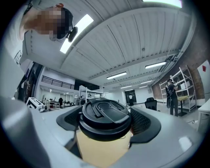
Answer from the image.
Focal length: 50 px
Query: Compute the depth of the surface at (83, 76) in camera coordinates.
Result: about 296.5 cm
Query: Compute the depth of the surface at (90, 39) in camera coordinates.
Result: about 107.6 cm
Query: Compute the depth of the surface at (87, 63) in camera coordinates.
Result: about 203.8 cm
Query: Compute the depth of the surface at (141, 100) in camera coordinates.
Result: about 436.4 cm
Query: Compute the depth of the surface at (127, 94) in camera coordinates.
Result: about 517.3 cm
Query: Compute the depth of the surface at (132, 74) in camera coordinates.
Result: about 321.7 cm
